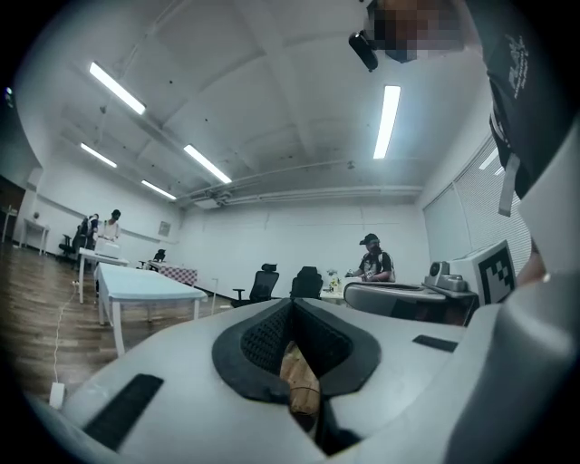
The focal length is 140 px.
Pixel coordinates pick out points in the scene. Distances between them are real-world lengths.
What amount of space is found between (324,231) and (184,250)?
16.567 ft

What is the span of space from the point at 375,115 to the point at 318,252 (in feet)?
10.005

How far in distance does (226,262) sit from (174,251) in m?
2.943

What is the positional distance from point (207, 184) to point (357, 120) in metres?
4.396

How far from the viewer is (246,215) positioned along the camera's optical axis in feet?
13.000

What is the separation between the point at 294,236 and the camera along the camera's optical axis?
330.5cm

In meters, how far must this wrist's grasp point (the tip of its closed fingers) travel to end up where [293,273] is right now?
3.071

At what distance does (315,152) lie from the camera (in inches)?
117.02

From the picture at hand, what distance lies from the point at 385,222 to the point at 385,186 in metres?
0.825

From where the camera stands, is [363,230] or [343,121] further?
[363,230]

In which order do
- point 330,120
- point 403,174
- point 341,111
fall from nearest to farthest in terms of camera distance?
1. point 341,111
2. point 330,120
3. point 403,174

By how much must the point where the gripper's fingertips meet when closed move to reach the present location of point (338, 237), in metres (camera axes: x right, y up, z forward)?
(1.062, -0.074, 2.867)

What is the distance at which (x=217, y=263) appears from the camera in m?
3.772

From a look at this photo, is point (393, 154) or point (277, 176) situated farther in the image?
point (277, 176)

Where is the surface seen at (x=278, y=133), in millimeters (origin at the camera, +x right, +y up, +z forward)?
(-259, 2101, 2536)

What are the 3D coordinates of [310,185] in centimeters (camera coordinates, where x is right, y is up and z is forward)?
(50.7, 122.3, 342.8)

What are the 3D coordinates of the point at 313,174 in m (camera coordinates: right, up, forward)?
(0.572, 1.491, 3.341)

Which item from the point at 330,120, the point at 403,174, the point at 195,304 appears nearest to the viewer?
the point at 195,304

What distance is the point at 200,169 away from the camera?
307.1 cm

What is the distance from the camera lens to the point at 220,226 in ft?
13.625

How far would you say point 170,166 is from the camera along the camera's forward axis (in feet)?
9.585

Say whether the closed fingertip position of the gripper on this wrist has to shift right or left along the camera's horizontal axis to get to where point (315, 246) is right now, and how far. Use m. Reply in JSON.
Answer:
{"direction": "right", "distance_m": 0.562}

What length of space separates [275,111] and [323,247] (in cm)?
296.4

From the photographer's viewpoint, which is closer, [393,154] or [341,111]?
[341,111]

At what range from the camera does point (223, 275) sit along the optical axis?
11.781ft

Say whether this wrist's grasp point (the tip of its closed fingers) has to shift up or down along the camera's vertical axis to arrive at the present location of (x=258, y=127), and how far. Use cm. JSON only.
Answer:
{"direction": "up", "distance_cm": 220.7}

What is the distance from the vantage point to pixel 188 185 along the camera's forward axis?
3.861 meters
